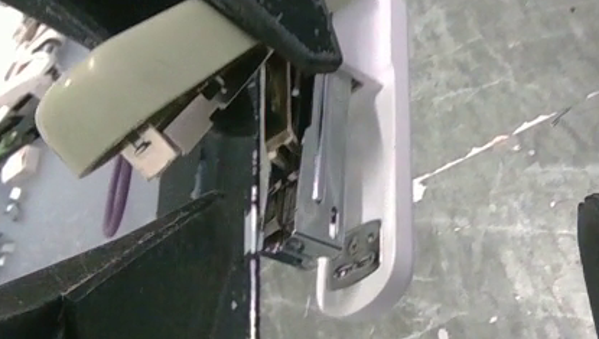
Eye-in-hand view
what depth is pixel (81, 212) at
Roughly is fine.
648 millimeters
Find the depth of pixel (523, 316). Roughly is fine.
265 millimeters
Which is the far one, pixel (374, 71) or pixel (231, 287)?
pixel (231, 287)
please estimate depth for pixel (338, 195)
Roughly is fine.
151 millimeters
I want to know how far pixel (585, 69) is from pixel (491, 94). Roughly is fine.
53 millimeters
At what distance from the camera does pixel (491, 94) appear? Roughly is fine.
314 millimeters
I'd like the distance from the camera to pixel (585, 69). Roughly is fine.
274 millimeters
